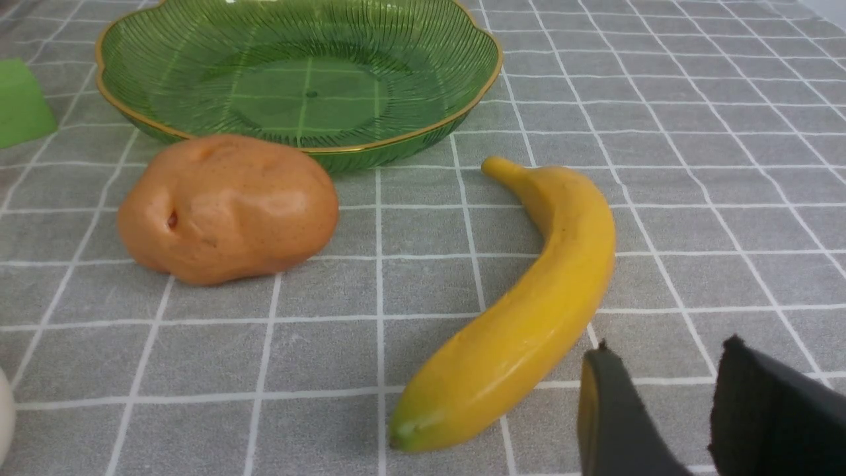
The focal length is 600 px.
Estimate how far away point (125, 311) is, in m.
0.270
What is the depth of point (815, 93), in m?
0.460
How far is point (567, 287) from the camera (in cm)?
23.9
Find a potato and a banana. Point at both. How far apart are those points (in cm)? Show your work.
Potato: at (228, 208), depth ≈ 24.6 cm
Banana: at (529, 317), depth ≈ 22.6 cm
Offset in the image plane ≈ 12.7 cm
Depth offset = 24.6 − 22.6 = 2.0 cm
Straight-line distance = √(offset in the image plane² + depth offset²) = √(12.7² + 2.0²) = 12.9 cm
